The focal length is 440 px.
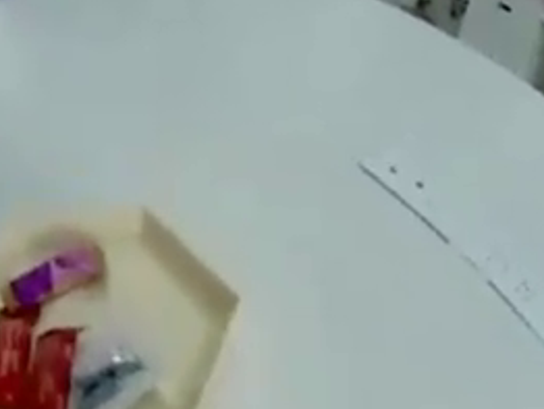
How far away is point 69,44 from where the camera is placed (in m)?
0.640

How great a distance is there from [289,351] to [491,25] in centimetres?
223.4

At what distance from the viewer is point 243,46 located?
26.36 inches

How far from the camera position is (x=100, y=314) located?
291 mm

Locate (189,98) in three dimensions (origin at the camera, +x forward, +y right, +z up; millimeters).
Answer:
(531, -97, 133)

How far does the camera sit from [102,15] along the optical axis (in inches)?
29.39

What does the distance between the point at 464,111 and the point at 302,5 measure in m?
0.437

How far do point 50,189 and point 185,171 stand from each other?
134mm

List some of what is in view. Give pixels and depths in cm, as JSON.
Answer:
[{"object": "purple sweet", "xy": [55, 273], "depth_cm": 29.0}, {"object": "cream hexagonal tray", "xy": [171, 368], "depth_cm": 26.9}, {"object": "tabletop", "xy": [410, 300], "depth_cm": 35.2}]

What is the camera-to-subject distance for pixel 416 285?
364 mm

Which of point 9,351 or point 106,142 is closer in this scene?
point 9,351

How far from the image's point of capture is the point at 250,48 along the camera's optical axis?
26.27 inches

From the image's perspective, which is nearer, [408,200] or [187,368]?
[187,368]

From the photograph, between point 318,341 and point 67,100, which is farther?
point 67,100

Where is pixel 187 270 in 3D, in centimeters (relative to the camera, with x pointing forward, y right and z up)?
(31.2, -6.1, -4.8)

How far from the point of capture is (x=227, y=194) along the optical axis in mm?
411

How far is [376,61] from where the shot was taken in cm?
70.3

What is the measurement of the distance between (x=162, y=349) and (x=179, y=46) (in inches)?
20.06
